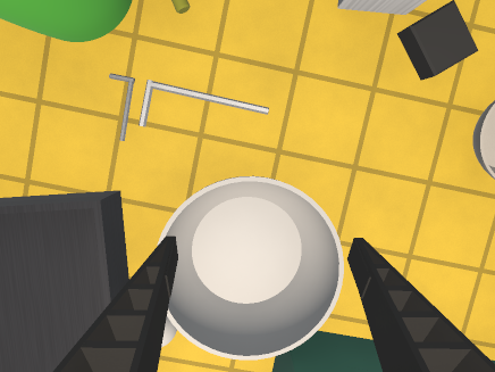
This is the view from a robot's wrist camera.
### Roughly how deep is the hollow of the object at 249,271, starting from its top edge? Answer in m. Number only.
0.033

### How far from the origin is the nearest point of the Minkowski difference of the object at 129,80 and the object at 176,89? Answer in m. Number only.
0.008

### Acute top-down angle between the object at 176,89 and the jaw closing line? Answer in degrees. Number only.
12

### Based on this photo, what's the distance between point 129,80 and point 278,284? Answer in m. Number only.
0.173

